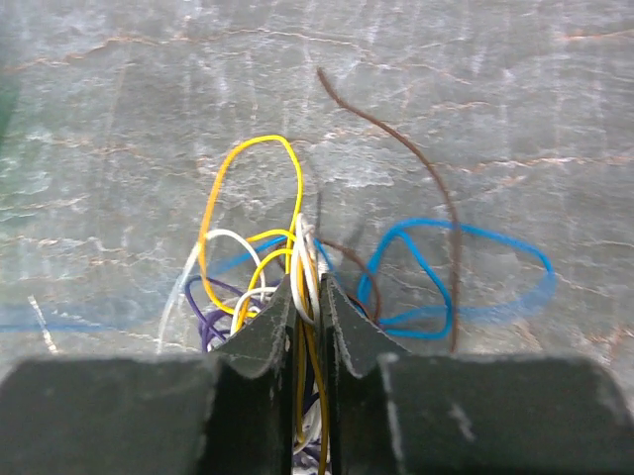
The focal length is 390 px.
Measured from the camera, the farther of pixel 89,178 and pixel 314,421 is pixel 89,178.
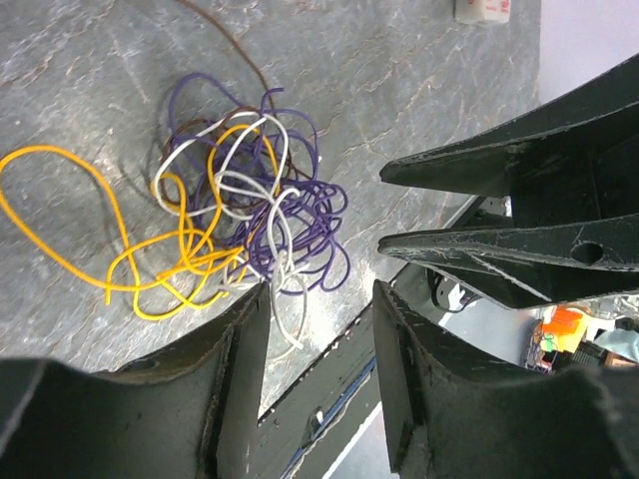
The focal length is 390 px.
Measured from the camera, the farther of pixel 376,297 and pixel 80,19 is pixel 80,19.
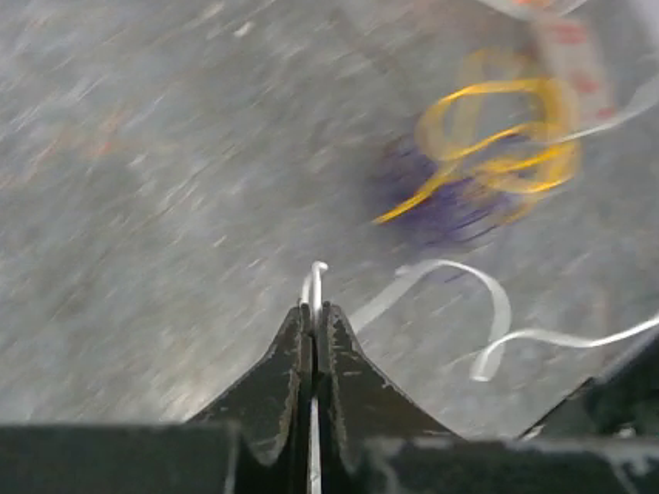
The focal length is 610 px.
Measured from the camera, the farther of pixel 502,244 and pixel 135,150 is pixel 502,244.
